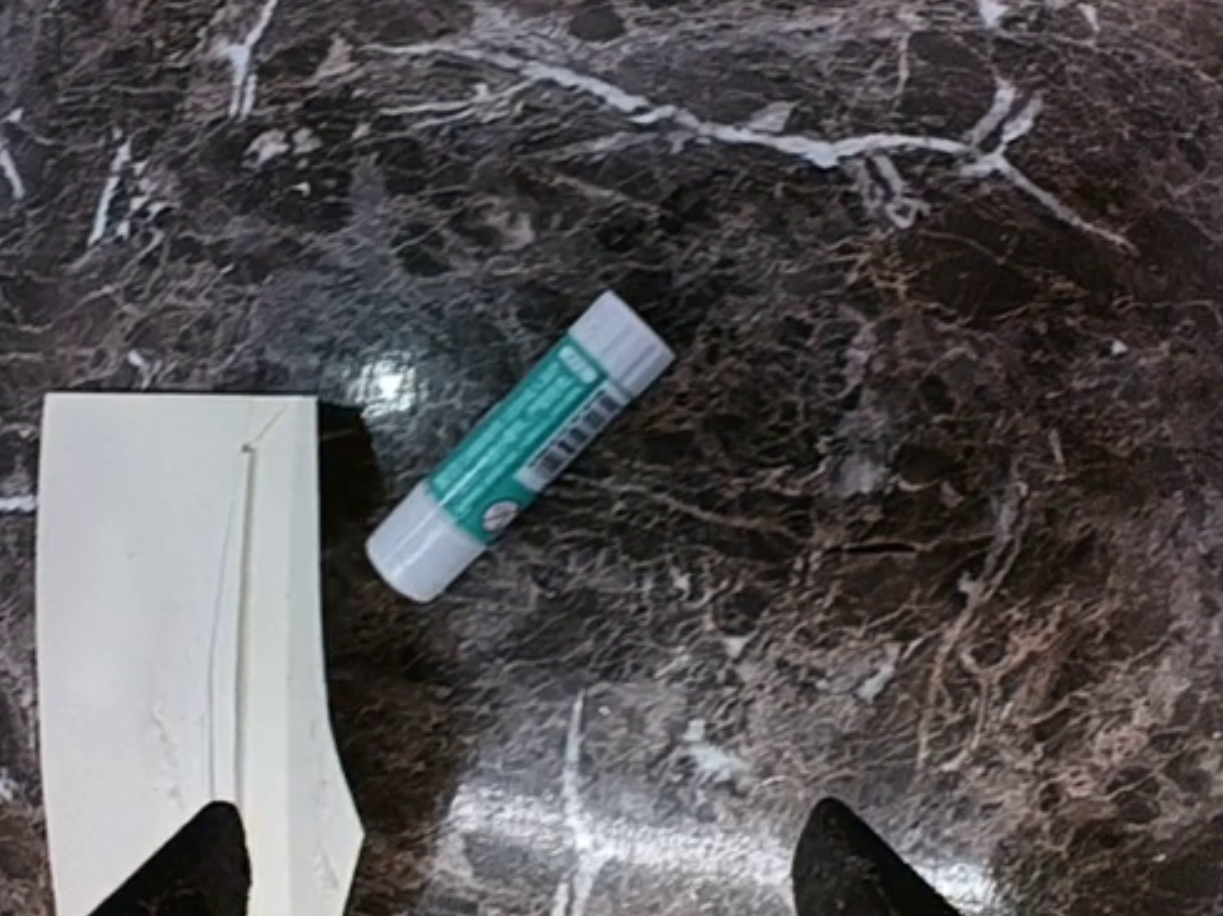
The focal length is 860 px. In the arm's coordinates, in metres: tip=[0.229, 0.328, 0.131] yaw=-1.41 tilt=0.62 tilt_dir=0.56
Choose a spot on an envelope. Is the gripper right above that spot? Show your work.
Envelope: at (178, 501)
Where the gripper would land: (653, 673)
Offset right in the picture ≈ -0.145 m
Offset up in the picture ≈ 0.045 m
Picture right, in the arm's axes = (cos(yaw), sin(yaw)) = (cos(-1.41), sin(-1.41)) = (0.160, -0.987)
Picture up, in the arm's axes = (-sin(yaw), cos(yaw)) = (0.987, 0.160)
Move = offset right × picture right + offset up × picture up = -0.145 × (0.160, -0.987) + 0.045 × (0.987, 0.160) = (0.021, 0.150) m
New position = tip + move = (0.229, 0.328) + (0.021, 0.150) = (0.250, 0.478) m
Distance to move = √(0.021² + 0.150²) = 0.151 m
Lined up (within 0.02 m)? 0.151 ≥ 0.02, so no
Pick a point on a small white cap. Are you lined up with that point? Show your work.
Small white cap: at (418, 549)
Where the gripper would land: (653, 673)
Offset right in the picture ≈ -0.054 m
Offset up in the picture ≈ 0.033 m
Picture right, in the arm's axes = (cos(yaw), sin(yaw)) = (cos(-1.41), sin(-1.41)) = (0.160, -0.987)
Picture up, in the arm's axes = (-sin(yaw), cos(yaw)) = (0.987, 0.160)
Move = offset right × picture right + offset up × picture up = -0.054 × (0.160, -0.987) + 0.033 × (0.987, 0.160) = (0.024, 0.059) m
New position = tip + move = (0.229, 0.328) + (0.024, 0.059) = (0.253, 0.387) m
Distance to move = √(0.024² + 0.059²) = 0.064 m
Lined up (within 0.02 m)? 0.064 ≥ 0.02, so no
